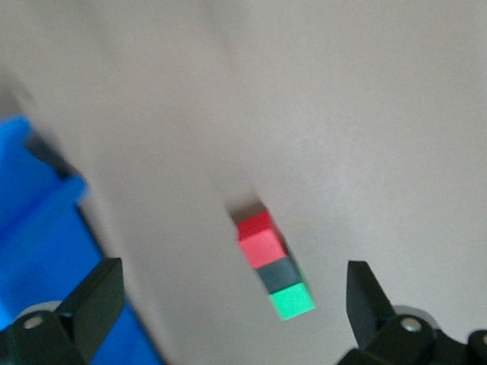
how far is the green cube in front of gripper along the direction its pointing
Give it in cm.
Approximately 18.5 centimetres.
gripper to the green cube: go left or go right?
Right.
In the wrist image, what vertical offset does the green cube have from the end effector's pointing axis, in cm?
10.8 centimetres down.
